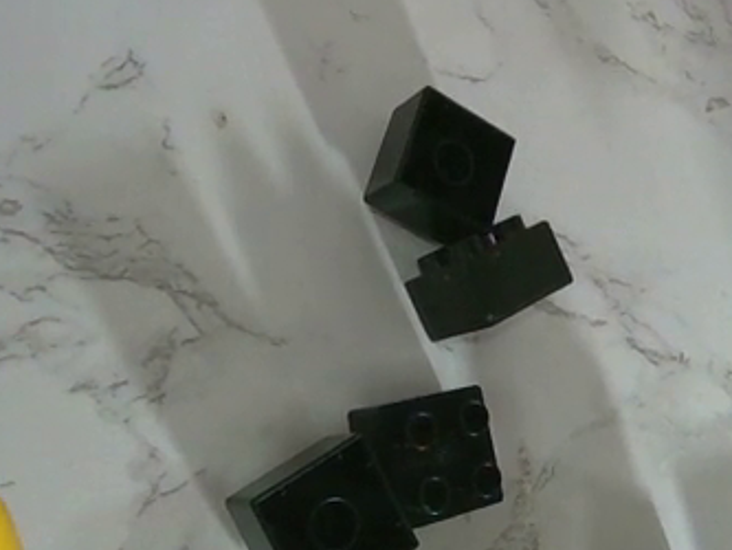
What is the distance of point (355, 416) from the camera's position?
0.23m

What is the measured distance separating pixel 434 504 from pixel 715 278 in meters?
0.16

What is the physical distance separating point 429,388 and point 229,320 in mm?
60

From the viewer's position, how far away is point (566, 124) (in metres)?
0.29

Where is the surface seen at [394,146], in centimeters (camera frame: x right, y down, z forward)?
(0.8, -3.5, 23.6)

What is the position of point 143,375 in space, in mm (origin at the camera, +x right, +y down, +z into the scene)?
(-52, 24, 209)

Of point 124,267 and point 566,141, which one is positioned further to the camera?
point 566,141

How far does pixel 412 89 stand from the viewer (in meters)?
0.26

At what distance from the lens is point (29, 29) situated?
8.37 inches

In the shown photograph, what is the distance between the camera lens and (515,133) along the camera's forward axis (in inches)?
10.89

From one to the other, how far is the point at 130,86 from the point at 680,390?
0.656ft

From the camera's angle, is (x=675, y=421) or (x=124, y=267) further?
(x=675, y=421)

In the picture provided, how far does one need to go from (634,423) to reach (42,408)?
17.9cm

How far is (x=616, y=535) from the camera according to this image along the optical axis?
264 mm

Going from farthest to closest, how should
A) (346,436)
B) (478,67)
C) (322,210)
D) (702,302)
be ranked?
1. (702,302)
2. (478,67)
3. (322,210)
4. (346,436)

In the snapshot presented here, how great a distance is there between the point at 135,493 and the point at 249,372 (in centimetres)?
3.9

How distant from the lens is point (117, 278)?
8.29 inches

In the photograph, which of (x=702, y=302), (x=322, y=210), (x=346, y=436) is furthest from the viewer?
(x=702, y=302)

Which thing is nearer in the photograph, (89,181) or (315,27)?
(89,181)

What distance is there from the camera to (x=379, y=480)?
0.20 metres

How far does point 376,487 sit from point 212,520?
0.04m

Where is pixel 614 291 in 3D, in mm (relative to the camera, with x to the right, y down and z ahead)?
(83, 6, 283)

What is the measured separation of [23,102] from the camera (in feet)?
0.69
